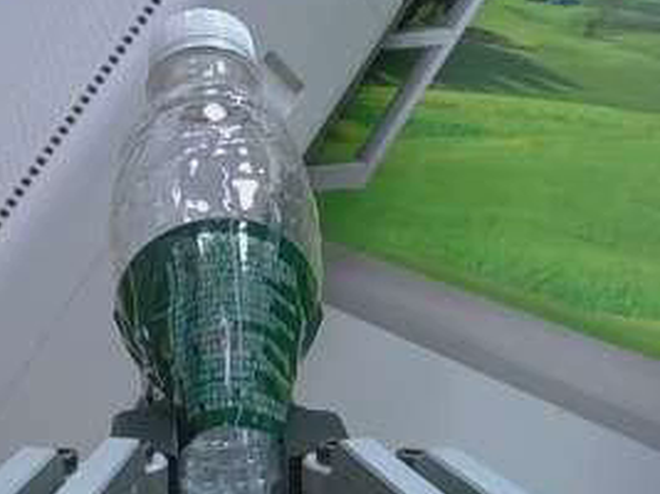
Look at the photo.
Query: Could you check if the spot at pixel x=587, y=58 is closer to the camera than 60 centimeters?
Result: no
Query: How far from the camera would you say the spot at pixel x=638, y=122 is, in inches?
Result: 48.3
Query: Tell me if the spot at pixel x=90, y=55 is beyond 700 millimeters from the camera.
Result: yes
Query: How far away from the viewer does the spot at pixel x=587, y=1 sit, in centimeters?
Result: 138.7
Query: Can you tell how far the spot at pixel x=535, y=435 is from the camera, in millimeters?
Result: 1085
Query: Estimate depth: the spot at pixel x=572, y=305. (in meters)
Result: 1.146
